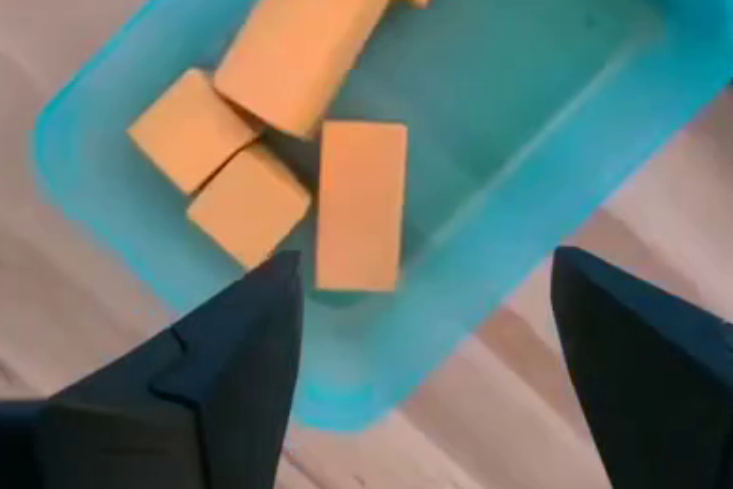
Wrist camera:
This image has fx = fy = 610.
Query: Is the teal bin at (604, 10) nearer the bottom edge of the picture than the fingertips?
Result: No.
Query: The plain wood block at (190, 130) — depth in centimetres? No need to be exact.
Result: Approximately 20 cm.
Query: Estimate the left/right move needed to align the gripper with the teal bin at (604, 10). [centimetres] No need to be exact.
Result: Right by 7 cm.
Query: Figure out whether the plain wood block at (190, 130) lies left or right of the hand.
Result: Left.
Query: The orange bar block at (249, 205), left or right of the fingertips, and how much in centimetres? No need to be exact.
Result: Left by 5 cm.
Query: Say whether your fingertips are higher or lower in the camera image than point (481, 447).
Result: Higher.
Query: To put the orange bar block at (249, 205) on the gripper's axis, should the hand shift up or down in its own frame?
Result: Down.
